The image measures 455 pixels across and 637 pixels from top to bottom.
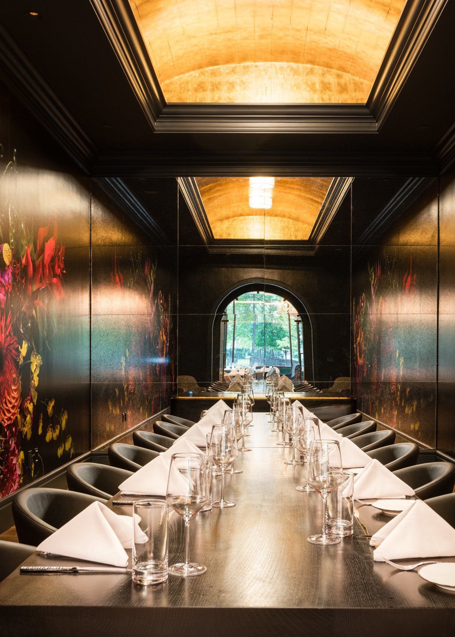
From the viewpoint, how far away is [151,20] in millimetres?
5239

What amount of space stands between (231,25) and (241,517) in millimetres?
4530

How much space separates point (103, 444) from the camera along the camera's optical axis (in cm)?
684

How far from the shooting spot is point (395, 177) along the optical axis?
22.6ft

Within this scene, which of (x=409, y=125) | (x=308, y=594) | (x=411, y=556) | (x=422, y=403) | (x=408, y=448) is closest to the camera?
(x=308, y=594)

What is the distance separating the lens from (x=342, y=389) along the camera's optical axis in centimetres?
759

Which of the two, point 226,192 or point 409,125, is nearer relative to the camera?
point 409,125

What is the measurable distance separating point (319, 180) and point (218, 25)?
2336 millimetres

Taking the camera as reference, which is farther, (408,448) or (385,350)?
(385,350)

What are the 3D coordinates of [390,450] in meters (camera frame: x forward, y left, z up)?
(3.99, -0.96, -0.77)

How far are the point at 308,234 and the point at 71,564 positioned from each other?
633cm

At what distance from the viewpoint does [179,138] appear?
6.27 m

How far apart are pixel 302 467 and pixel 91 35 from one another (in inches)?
113

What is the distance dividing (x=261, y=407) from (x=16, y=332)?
350 centimetres

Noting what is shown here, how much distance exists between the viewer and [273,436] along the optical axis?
4558 mm

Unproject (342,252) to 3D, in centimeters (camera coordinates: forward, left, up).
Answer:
(761, -127, 72)

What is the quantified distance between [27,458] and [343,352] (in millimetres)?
3831

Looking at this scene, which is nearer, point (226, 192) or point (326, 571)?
point (326, 571)

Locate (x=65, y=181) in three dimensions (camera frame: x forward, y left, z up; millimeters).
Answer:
(6007, 1376, 1158)

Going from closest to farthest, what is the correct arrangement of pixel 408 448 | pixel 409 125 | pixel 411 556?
pixel 411 556
pixel 408 448
pixel 409 125

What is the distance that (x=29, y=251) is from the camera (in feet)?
16.4

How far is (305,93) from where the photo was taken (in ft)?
20.6

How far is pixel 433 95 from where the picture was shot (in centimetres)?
510
